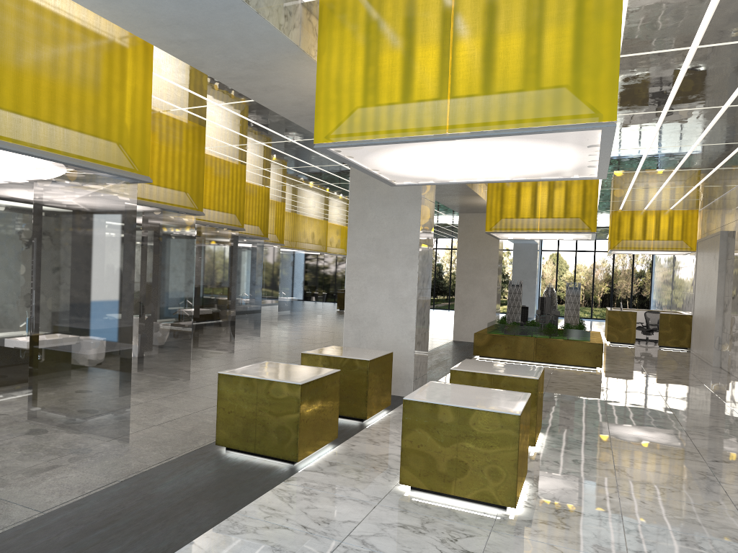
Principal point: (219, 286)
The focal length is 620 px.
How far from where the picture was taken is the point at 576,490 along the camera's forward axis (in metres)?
7.78

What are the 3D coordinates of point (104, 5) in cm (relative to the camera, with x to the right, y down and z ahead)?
(-120, -296, 649)

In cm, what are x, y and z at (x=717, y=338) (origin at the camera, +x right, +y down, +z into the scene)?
(1661, 177, 2053)

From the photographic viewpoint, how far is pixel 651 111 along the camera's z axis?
11620 millimetres

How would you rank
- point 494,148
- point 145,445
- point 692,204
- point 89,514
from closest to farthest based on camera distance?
point 89,514
point 494,148
point 145,445
point 692,204

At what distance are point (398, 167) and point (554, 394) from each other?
894 cm

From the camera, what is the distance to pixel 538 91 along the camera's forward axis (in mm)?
6152

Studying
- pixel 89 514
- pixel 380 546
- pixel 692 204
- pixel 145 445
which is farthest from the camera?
pixel 692 204

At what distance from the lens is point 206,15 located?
262 inches

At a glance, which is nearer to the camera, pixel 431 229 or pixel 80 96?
pixel 80 96

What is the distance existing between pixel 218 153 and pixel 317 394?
1034cm

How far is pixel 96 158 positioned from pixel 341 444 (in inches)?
219

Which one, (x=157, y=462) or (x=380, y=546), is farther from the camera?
(x=157, y=462)

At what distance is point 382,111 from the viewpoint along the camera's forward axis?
6.96 meters

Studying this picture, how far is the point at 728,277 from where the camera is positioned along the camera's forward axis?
2006cm

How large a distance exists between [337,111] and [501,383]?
525 cm

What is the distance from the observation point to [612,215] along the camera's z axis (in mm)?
27262

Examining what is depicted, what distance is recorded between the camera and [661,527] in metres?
6.70

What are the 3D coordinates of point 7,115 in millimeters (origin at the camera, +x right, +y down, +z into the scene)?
(-2339, -1886, 6807)

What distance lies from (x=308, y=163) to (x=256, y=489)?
510 inches

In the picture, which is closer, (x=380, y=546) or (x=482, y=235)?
(x=380, y=546)

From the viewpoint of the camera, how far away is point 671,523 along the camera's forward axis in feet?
22.4

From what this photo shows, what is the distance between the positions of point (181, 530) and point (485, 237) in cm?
2272
